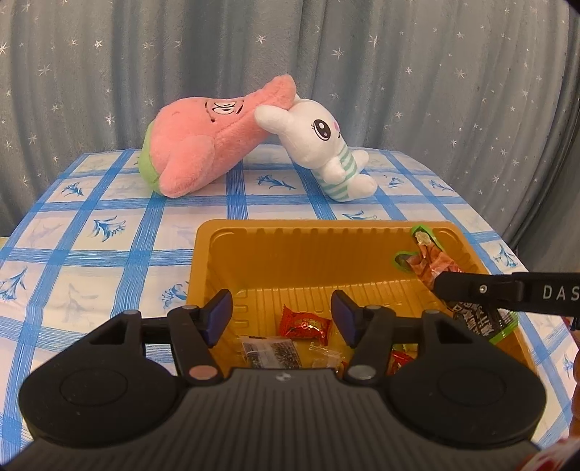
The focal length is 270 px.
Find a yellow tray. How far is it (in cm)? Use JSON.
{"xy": [270, 263], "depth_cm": 24.2}
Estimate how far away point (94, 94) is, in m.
0.42
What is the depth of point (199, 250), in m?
0.20
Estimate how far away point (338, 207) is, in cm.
38.6
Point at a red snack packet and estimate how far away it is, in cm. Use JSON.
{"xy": [294, 324], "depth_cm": 21.1}
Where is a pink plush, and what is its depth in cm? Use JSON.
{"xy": [198, 138], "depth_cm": 30.5}
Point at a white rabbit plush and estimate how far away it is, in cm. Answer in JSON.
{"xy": [309, 133], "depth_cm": 31.0}
